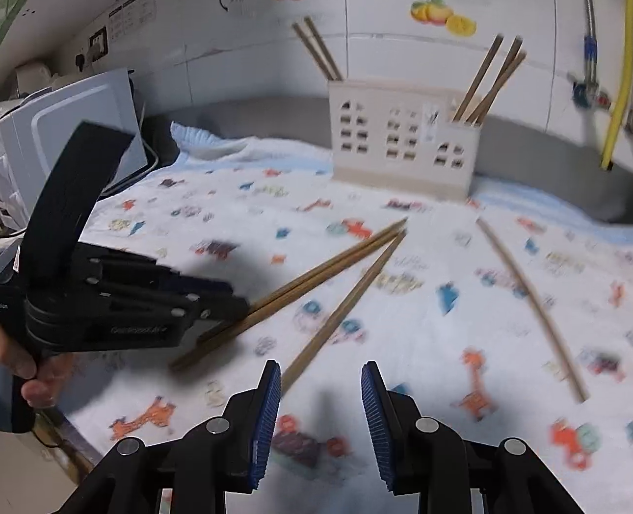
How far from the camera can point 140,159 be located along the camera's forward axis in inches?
21.83

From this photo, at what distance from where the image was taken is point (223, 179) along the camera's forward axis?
1.480 feet

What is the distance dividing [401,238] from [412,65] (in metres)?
0.303

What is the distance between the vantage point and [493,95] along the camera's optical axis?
9.81 inches

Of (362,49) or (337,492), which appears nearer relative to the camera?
(337,492)

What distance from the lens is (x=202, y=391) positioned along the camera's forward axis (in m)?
0.166

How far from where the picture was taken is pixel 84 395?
6.13 inches

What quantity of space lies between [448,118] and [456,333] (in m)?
0.250

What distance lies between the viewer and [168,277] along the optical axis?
0.636 ft

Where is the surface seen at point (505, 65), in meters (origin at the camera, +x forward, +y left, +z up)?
(0.212, -0.183, 0.198)

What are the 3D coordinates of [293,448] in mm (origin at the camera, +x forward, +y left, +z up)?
(136, 12, -101)

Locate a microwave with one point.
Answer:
(41, 146)

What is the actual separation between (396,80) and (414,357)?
418mm

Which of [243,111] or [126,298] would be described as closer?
[126,298]

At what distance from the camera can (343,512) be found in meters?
0.106

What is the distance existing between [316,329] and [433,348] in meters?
0.082

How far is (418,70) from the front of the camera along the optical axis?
38.4 centimetres

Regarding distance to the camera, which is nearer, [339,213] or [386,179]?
[339,213]
